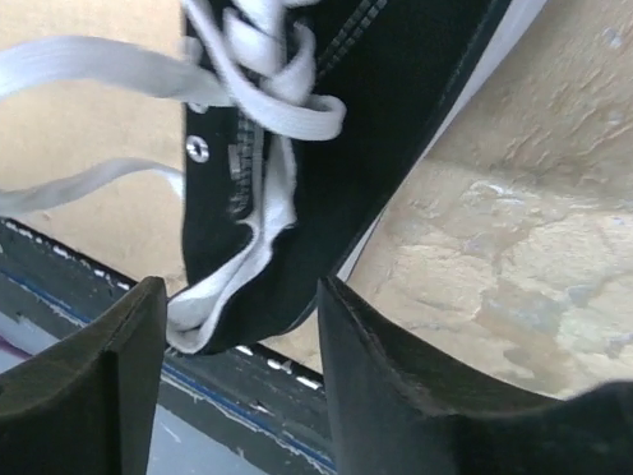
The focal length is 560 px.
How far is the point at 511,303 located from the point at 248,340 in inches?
3.65

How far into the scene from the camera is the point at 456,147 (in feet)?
0.545

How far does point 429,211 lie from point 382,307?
53mm

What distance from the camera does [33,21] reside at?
0.225 m

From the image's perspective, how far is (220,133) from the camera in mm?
154

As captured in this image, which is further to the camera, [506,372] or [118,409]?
[506,372]

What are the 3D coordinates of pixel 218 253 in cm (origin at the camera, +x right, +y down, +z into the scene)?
(-3.3, 0.5, 18.5)

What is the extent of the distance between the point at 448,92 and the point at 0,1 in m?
0.210

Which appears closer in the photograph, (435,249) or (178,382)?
(435,249)

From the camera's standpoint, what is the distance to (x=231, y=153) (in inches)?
6.05

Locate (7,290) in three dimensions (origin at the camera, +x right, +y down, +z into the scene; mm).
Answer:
(-248, 43, 417)

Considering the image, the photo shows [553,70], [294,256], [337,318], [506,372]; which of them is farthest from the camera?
[506,372]

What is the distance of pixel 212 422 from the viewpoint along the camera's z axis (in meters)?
0.354

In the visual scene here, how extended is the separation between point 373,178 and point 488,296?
69mm

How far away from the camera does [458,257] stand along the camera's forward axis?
0.190 meters

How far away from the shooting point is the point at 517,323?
0.194m

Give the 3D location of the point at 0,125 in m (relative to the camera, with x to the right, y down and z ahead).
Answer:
(-0.178, -0.063, 0.291)

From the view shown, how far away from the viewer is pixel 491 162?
0.538 feet

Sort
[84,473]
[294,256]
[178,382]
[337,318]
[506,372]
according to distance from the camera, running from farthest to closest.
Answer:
[178,382] → [506,372] → [294,256] → [337,318] → [84,473]

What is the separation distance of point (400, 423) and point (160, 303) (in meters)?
0.077

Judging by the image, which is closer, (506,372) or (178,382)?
(506,372)

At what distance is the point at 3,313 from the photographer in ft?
1.497

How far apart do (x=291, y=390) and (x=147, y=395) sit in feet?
0.578
